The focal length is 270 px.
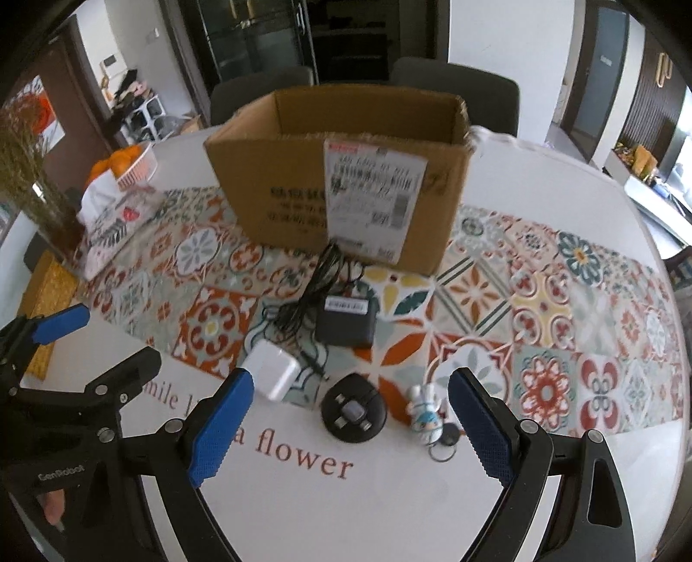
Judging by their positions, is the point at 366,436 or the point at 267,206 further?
the point at 267,206

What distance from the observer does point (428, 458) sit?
0.195m

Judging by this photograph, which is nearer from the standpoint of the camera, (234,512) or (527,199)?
(234,512)

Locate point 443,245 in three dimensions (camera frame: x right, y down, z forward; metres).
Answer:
(0.085, -0.048, 0.230)

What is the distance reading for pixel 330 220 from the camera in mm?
245

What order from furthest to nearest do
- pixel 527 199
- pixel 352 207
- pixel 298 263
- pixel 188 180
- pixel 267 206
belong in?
pixel 188 180
pixel 527 199
pixel 298 263
pixel 267 206
pixel 352 207

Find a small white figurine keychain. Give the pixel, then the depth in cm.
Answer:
[426, 410], 19.5 cm

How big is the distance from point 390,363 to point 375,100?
0.288m

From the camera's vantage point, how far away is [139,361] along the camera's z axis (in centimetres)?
10.4

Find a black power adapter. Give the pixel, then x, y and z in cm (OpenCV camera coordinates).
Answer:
(346,320), at (-0.3, 2.0, 23.3)

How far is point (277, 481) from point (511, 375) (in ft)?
0.799

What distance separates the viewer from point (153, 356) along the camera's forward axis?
115mm

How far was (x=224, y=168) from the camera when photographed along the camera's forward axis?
215 mm

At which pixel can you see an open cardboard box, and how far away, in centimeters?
[341, 172], 19.1 centimeters

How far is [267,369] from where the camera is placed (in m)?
0.218

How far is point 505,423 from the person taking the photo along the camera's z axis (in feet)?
0.229

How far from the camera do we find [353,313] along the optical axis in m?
0.235

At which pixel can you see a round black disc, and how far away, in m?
(353, 412), 0.196 m

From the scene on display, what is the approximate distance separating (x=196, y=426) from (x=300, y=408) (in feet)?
0.548

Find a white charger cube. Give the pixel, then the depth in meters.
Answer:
(272,372), 0.216 meters

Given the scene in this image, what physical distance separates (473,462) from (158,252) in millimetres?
500

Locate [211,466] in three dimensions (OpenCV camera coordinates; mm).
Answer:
(-46, 57, 67)
